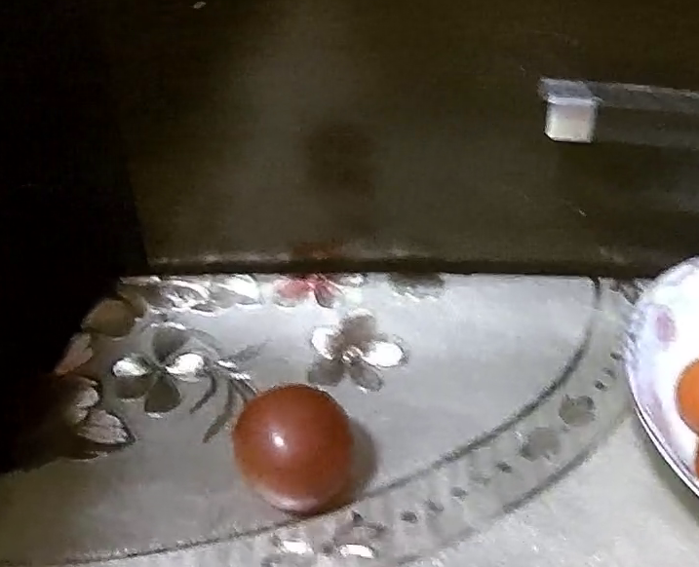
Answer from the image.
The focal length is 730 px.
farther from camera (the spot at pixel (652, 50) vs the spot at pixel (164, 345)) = spot at pixel (164, 345)
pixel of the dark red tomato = (294, 447)
